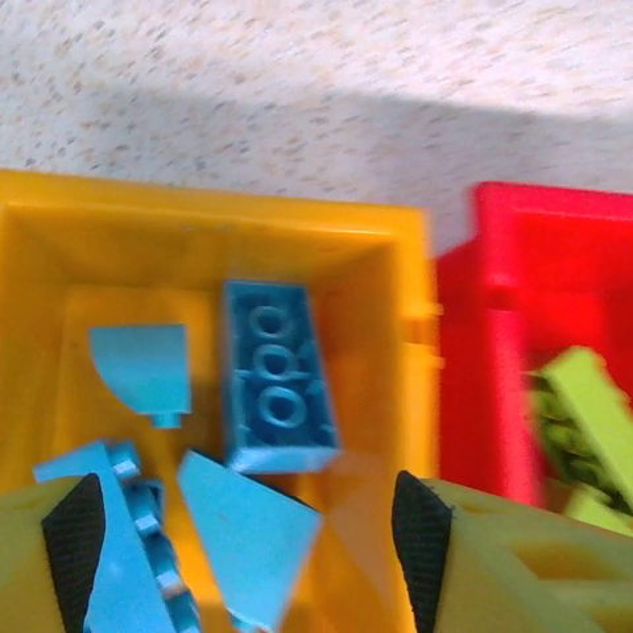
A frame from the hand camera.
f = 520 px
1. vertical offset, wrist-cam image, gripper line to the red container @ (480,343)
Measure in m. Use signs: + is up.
0.001
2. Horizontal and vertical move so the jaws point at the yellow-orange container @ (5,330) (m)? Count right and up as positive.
(-0.062, 0.010)
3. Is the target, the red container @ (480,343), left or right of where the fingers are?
right
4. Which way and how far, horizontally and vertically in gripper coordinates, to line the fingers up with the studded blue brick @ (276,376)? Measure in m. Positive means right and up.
(0.008, -0.021)
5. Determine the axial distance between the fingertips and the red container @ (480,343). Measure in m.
0.057
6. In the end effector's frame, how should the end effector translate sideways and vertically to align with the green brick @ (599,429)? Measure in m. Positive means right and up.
(0.127, -0.048)
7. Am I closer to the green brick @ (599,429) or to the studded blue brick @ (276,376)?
studded blue brick
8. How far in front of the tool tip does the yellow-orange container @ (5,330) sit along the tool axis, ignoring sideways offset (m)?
0.046
